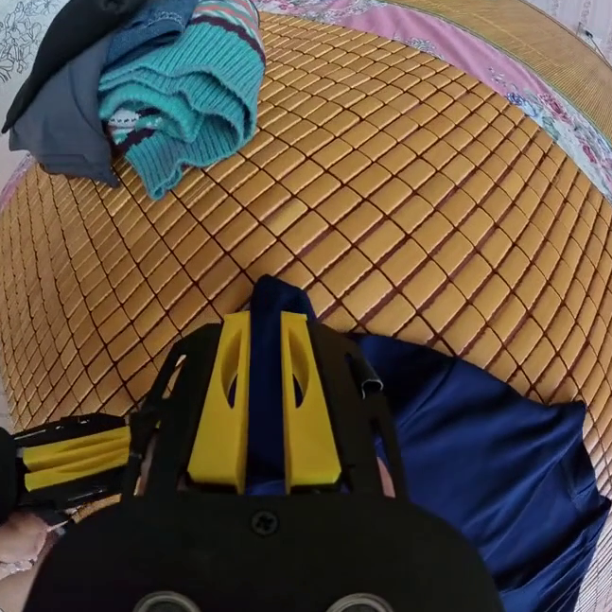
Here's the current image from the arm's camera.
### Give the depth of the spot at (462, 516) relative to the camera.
15.7 centimeters from the camera.

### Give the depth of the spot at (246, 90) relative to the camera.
20.1 centimeters from the camera.

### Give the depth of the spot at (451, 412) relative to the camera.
17.5 centimeters from the camera.

